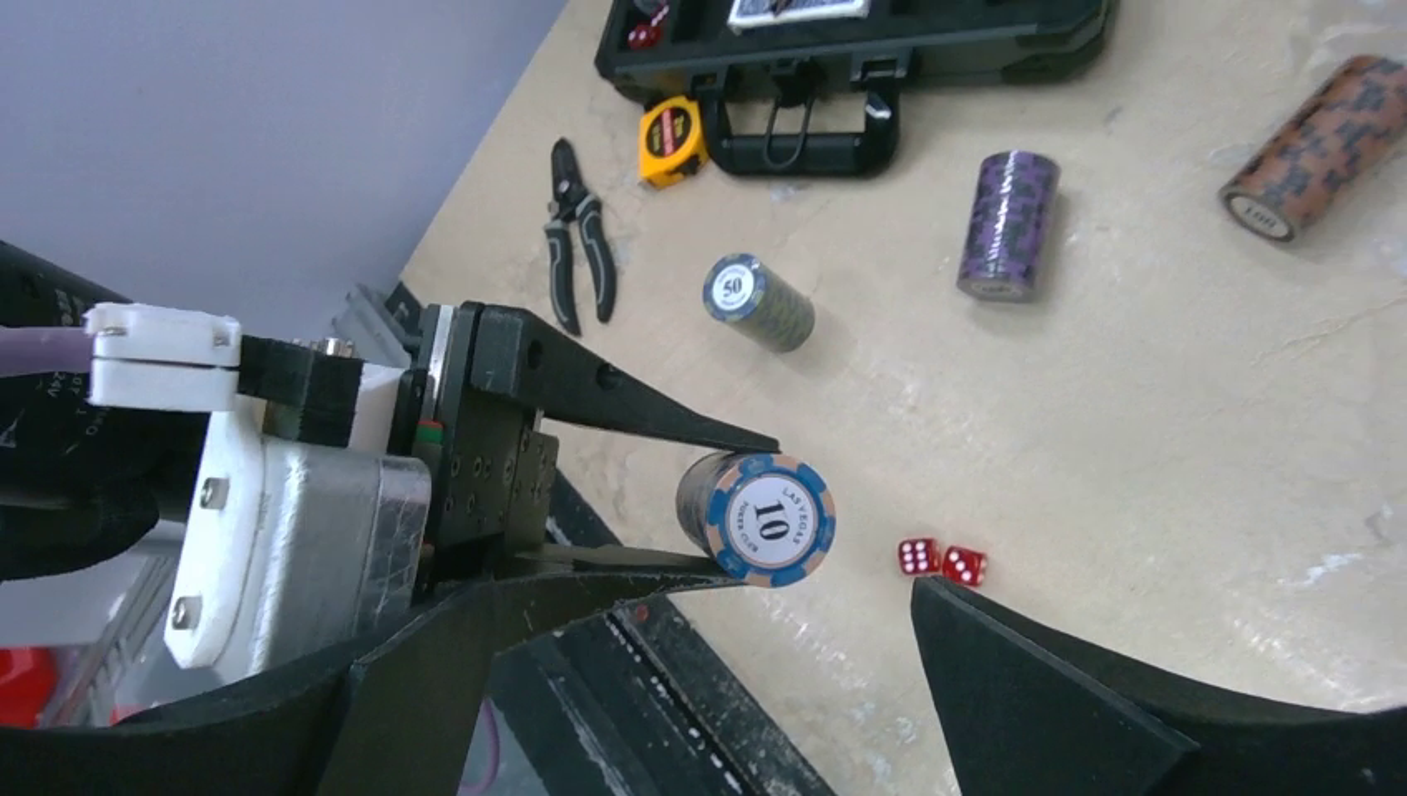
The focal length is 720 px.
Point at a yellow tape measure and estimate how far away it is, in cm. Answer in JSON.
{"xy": [671, 125], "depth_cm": 51.1}
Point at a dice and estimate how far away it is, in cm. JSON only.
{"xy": [964, 563], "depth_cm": 35.1}
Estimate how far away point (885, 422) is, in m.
0.404
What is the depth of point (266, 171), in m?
0.586
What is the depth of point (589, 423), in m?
0.215
